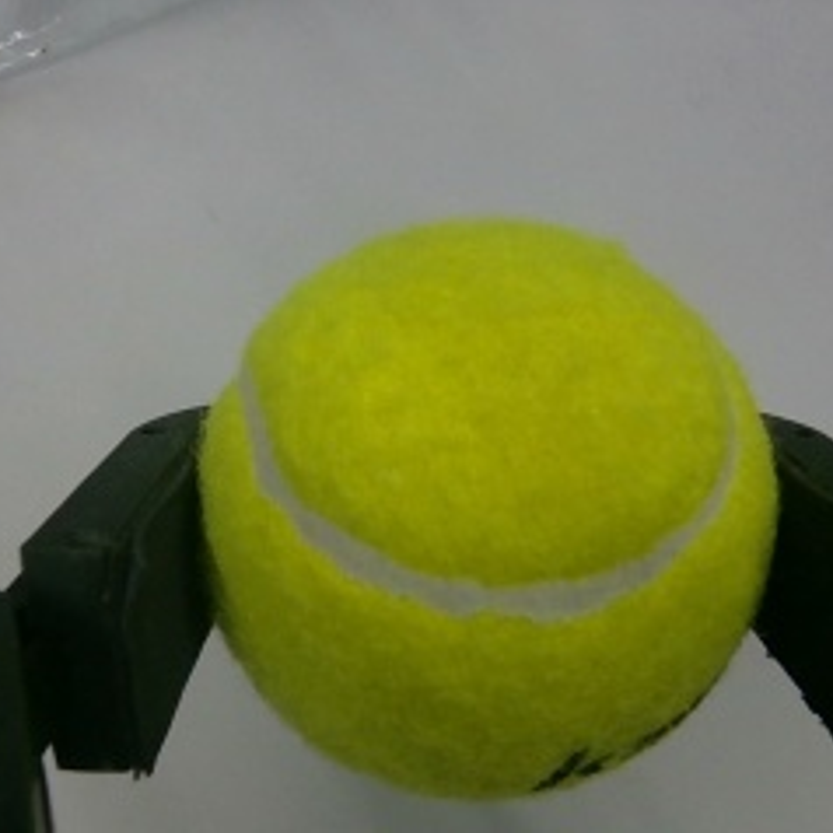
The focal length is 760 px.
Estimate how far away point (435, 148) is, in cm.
23.2
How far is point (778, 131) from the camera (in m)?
0.246
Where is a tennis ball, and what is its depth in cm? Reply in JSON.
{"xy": [491, 488], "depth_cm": 6.9}
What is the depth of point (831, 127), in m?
0.249
